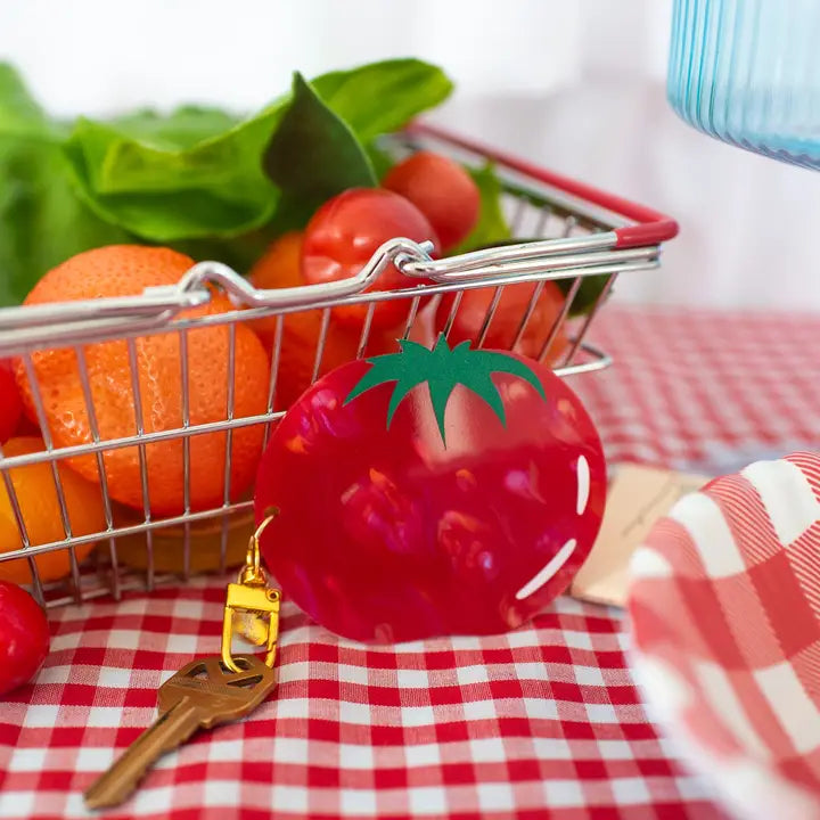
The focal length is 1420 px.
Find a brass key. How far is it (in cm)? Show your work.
Pixel: (183, 716)
Edge pixels: (85, 801), (259, 659)
Apparent span = sqrt((259 - 85)^2 + (801 - 659)^2) = 225 px
Real span: about 4.7 cm
Depth = focal length * real span / apparent span = 1420 * 4.7 / 225 = 29.7 cm
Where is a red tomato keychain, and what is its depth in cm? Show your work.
Pixel: (429, 493)
Edge pixels: (265, 531), (600, 456)
Apparent span = sqrt((600 - 265)^2 + (531 - 456)^2) = 343 px
Real span: about 7.5 cm
Depth = focal length * real span / apparent span = 1420 * 7.5 / 343 = 31.0 cm
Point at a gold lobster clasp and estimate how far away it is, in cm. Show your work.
Pixel: (252, 606)
Edge pixels: (239, 671), (269, 515)
Apparent span = sqrt((269 - 239)^2 + (671 - 515)^2) = 159 px
Real span: about 3.5 cm
Depth = focal length * real span / apparent span = 1420 * 3.5 / 159 = 31.3 cm
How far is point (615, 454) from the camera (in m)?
0.43
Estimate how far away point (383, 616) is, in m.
0.32
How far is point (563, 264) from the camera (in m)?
0.32
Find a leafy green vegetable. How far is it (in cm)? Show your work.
Pixel: (229, 155)
Edge pixels: (85, 199), (448, 83)
Apparent span = sqrt((448 - 85)^2 + (199 - 83)^2) = 381 px
Real span: about 9.7 cm
Depth = focal length * real span / apparent span = 1420 * 9.7 / 381 = 36.2 cm
